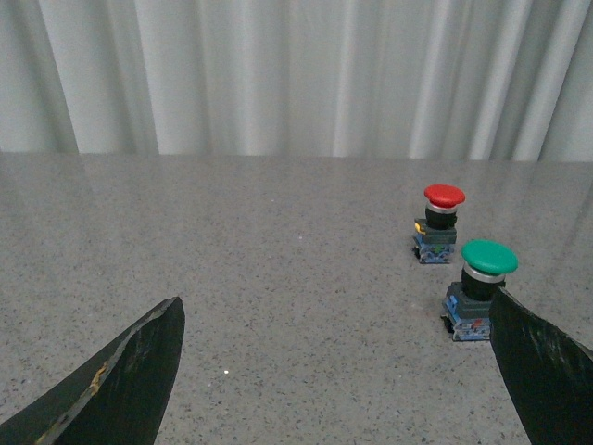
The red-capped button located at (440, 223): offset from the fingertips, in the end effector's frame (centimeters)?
Right 13.6 centimeters, down 11.2 centimeters, forward 24.5 centimeters.
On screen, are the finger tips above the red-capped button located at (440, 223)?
Nope.
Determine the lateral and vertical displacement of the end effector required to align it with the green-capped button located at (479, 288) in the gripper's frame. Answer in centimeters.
Right 12.9 centimeters, down 10.8 centimeters.
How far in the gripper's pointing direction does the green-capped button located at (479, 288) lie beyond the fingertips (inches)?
~5.4 inches.
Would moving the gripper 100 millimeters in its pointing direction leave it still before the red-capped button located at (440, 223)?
Yep.
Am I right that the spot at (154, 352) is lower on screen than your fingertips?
Yep.
